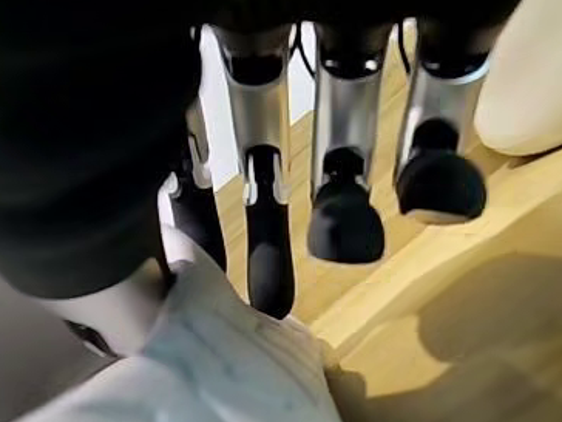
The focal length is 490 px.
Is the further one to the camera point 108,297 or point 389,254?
point 389,254

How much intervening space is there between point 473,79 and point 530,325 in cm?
5.0

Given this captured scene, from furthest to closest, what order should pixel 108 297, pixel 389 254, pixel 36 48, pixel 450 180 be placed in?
pixel 389 254 → pixel 450 180 → pixel 108 297 → pixel 36 48

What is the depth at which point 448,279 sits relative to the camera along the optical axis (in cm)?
15.2

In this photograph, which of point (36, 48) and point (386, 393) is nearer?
point (36, 48)

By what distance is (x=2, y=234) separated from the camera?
0.058m

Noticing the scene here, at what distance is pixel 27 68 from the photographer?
2.03 inches

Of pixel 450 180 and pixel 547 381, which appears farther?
pixel 450 180

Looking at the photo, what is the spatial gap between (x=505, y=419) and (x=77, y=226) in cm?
7.0

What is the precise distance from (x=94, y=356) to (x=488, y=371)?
8.4 cm

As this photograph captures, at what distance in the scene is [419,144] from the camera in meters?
0.114

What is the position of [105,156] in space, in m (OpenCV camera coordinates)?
(-0.022, -0.007, 0.061)

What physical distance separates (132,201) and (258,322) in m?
0.039

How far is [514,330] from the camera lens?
0.324 ft

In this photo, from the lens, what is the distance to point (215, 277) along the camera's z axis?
0.095m

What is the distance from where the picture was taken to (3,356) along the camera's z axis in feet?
0.325

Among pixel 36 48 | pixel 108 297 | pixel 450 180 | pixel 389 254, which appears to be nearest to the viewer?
pixel 36 48

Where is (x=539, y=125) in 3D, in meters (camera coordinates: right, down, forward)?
(0.104, -0.033, 0.213)

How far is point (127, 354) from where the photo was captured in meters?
0.087

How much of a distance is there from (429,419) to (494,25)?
0.220 ft

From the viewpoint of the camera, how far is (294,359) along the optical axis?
3.58 inches

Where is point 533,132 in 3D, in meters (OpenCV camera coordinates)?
(0.104, -0.031, 0.217)
